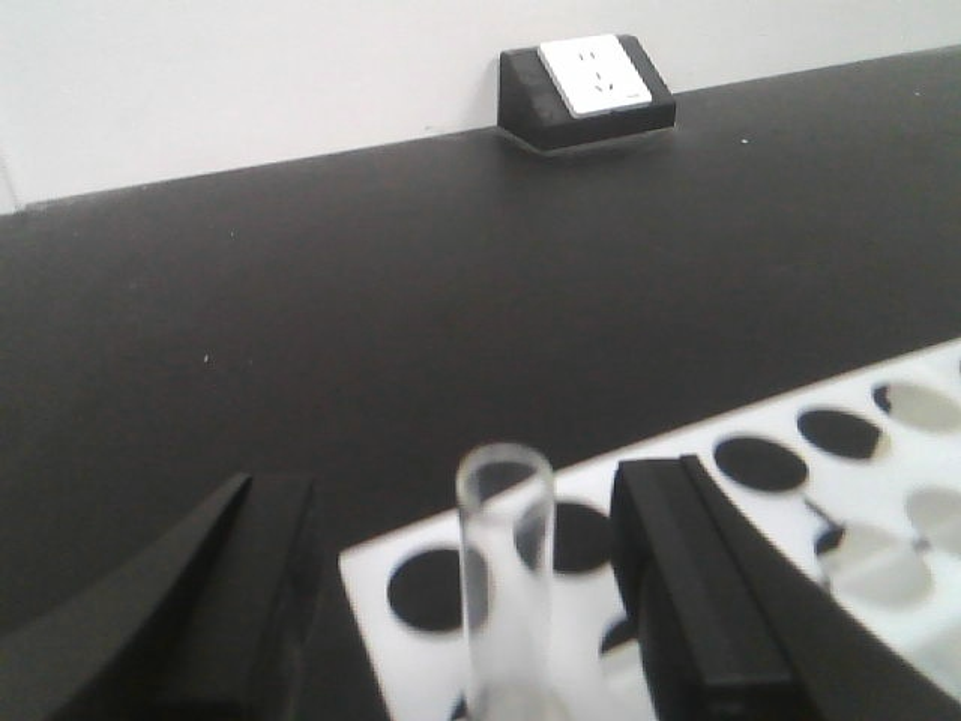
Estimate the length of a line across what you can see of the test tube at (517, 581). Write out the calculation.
Real size ≈ 1.5 cm
Opposite edges: (462, 584), (550, 580)
Size in the image = √((550 − 462)² + (584 − 580)²) = 88 px
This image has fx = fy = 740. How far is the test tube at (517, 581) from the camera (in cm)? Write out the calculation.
Distance = focal length × real size / size in the image = 740 × 1.5 / 88 = 12.6 cm
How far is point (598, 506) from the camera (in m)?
0.185
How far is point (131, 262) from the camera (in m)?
0.500
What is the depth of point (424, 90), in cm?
68.1
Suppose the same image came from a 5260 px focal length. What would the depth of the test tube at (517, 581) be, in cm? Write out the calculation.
Distance = focal length × real size / size in the image = 5260 × 1.5 / 88 = 89.7 cm
